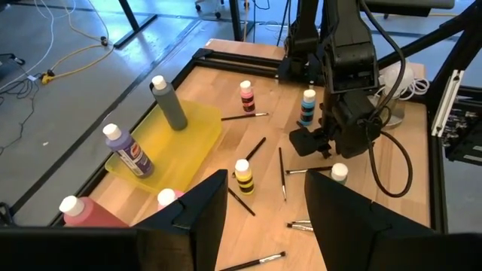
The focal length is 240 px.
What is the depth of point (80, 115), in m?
2.091
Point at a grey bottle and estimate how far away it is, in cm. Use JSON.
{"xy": [161, 87], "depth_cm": 57.6}
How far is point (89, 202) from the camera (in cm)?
41.7
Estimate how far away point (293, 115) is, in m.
0.670
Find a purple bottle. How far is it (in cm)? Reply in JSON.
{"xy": [121, 142], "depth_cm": 49.6}
